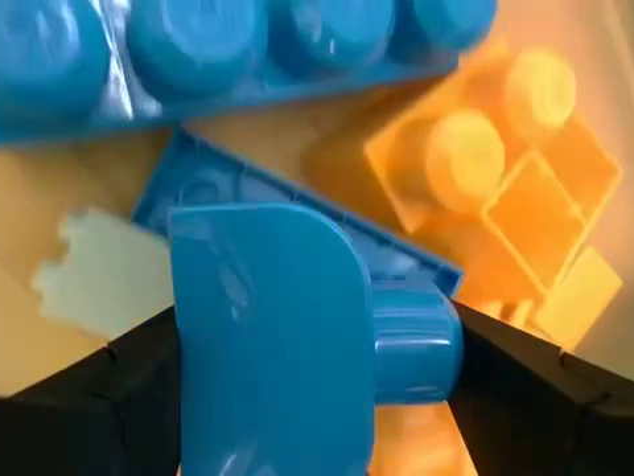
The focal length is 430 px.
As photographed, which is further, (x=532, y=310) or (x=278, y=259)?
(x=532, y=310)

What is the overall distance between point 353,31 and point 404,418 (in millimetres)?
99

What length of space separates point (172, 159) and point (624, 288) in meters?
0.21

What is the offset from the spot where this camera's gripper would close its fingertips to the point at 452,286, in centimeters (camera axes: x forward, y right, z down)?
(3.0, 4.1, -0.4)

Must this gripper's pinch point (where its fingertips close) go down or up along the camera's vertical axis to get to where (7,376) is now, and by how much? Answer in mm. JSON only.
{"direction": "down", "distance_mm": 23}

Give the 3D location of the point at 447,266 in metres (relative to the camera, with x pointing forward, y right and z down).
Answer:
(0.136, 0.040, 0.009)

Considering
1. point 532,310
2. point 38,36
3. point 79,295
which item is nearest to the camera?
point 38,36

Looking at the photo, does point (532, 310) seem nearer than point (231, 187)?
No

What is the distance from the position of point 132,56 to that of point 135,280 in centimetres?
6.7

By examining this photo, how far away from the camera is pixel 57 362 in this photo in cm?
12.8

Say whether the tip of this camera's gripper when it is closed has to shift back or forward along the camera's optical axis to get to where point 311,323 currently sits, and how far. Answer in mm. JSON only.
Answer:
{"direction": "back", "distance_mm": 30}

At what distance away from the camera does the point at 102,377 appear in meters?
0.06

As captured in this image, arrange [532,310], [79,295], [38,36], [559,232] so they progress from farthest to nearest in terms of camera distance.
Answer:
[532,310]
[559,232]
[79,295]
[38,36]

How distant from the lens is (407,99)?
135 mm

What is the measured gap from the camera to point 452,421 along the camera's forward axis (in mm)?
121

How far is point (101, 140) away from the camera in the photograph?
12.5cm

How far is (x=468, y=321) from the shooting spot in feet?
0.30

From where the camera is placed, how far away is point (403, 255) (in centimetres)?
13.5

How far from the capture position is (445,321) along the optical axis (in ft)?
0.29

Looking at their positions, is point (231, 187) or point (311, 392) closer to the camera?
point (311, 392)

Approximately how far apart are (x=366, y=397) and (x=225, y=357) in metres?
0.03

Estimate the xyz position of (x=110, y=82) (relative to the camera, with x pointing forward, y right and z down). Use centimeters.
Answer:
(8.0, -4.0, -3.0)

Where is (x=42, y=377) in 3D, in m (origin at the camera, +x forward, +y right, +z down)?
(0.127, -0.086, 0.044)

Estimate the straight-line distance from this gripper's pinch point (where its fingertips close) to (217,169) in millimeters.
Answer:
55

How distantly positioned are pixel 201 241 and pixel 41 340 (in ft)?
0.28

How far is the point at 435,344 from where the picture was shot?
0.09 m
